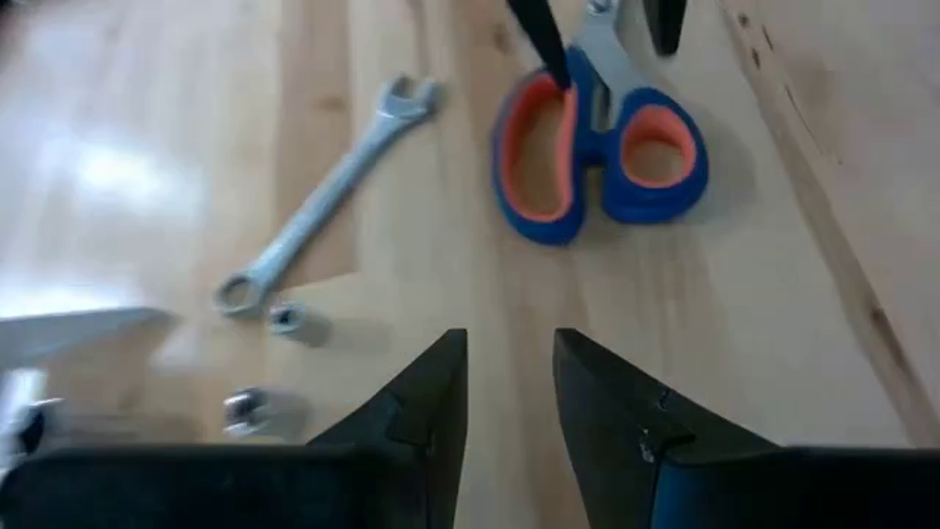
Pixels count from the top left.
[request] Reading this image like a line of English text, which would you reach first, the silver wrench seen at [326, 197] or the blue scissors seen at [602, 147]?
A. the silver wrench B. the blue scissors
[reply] A. the silver wrench
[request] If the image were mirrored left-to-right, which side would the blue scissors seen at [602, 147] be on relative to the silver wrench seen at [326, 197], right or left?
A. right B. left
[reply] B. left
